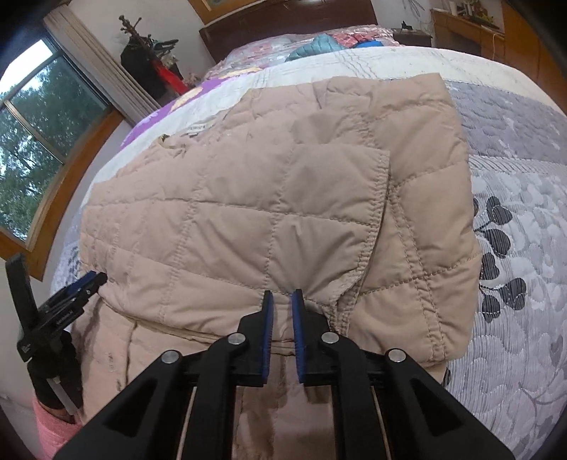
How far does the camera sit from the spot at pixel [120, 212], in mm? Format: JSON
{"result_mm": 185}
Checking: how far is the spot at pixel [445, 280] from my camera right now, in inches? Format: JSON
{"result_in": 3.0}
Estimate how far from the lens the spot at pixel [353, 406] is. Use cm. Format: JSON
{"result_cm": 4.5}
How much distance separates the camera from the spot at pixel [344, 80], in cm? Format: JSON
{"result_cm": 17.0}
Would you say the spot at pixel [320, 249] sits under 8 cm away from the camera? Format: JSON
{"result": false}
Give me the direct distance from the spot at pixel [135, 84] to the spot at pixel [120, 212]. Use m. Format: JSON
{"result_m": 1.928}
